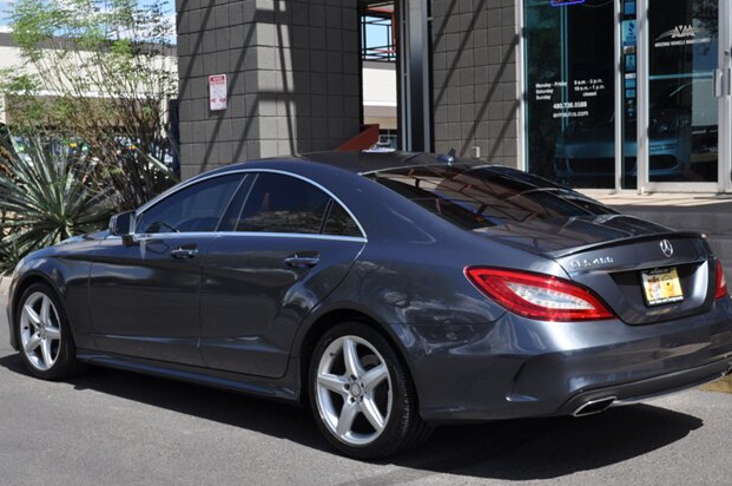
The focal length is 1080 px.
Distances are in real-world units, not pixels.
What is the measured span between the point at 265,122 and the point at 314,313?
8.42 meters

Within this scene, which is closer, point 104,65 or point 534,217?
point 534,217

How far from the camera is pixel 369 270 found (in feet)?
18.0

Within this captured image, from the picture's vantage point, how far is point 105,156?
14429 mm

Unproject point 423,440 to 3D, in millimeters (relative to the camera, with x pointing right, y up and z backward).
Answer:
(294, -1004, -5491)

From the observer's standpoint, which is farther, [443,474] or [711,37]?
[711,37]

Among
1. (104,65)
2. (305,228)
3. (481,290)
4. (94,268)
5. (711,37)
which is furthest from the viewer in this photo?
(104,65)

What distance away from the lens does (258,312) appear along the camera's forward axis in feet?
19.7

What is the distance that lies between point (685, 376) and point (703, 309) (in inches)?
15.6

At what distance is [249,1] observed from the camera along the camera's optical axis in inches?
543

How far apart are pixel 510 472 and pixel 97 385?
3.49 m

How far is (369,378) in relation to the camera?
5.49 meters

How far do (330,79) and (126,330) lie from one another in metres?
8.31

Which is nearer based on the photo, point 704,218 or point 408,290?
point 408,290

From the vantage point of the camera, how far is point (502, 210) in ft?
18.8

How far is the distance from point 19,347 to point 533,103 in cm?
885

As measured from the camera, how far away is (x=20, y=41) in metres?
15.9

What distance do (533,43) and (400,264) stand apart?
10124 mm

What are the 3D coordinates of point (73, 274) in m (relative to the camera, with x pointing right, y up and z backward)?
(-1.99, -0.21, -7.38)

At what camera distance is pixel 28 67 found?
1871cm

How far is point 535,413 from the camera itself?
500cm

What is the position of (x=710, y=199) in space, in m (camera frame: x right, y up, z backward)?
(3.88, 0.49, -12.22)

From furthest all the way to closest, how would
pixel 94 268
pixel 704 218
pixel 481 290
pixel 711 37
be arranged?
pixel 711 37 → pixel 704 218 → pixel 94 268 → pixel 481 290
